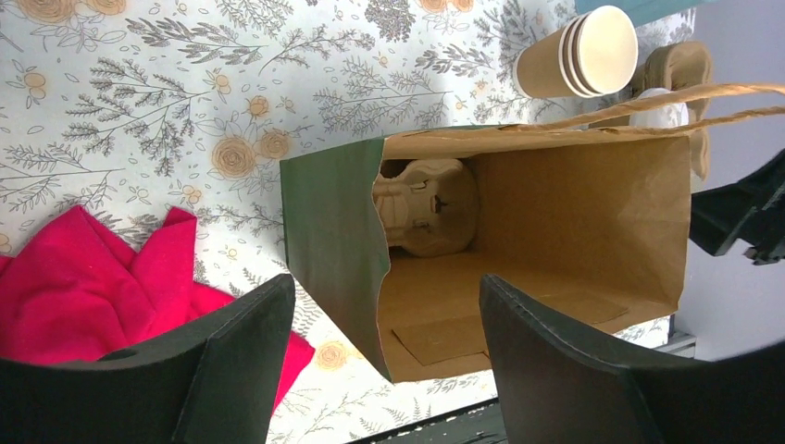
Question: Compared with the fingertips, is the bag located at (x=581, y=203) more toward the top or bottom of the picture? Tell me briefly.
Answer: The bag located at (x=581, y=203) is closer to the top edge than the fingertips.

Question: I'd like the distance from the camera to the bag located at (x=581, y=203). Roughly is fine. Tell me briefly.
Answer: It's roughly 0.31 m from the lens.

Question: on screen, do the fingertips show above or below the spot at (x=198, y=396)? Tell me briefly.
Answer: In the picture, the fingertips are above the spot at (x=198, y=396).

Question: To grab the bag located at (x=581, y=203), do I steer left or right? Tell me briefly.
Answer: Right, judging by the image.

